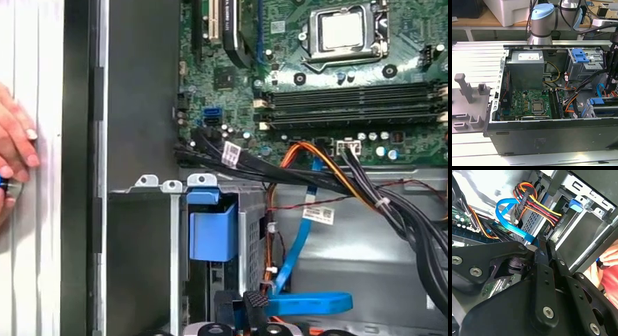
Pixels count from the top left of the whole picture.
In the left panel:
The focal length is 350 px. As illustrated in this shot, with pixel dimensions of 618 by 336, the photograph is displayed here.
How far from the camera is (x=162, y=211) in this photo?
0.322m

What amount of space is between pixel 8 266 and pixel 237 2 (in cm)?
41.6

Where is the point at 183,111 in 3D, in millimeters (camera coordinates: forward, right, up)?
(349, -41, 57)

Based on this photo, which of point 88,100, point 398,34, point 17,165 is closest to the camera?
point 88,100

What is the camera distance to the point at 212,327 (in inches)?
4.53

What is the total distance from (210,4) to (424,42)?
19.3cm

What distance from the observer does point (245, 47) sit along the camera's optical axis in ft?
0.961

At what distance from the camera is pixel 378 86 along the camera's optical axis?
29.5cm

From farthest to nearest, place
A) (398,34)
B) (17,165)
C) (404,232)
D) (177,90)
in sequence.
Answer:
(17,165) > (177,90) > (398,34) > (404,232)

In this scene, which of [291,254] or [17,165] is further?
[17,165]

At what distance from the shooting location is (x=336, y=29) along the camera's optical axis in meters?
0.309

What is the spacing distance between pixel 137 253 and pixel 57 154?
22.2 cm

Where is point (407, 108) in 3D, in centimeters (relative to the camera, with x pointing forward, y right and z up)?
(28.1, 14.8, 4.8)

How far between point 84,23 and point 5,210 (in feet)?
1.018

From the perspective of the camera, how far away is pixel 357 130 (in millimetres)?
297

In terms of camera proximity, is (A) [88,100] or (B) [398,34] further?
(B) [398,34]

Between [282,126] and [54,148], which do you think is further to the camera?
[54,148]

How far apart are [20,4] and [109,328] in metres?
0.446

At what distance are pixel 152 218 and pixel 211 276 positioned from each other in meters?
0.118

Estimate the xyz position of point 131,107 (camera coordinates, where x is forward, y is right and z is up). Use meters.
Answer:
(0.240, -0.064, 0.042)

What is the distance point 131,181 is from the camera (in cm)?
23.6

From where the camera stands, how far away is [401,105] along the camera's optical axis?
11.28 inches

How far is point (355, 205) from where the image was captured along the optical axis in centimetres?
31.9
